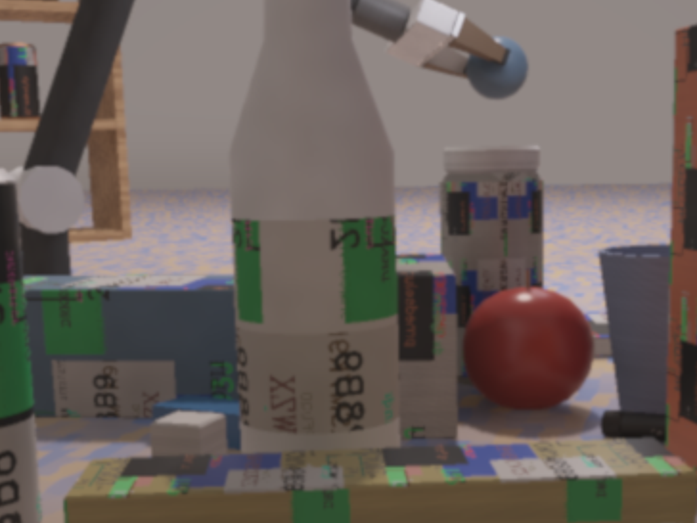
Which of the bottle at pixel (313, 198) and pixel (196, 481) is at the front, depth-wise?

Pixel (196, 481) is nearer.

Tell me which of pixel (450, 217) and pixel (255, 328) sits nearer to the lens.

Pixel (255, 328) is closer to the camera.

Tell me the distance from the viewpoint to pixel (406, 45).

The depth is 126.9 cm.

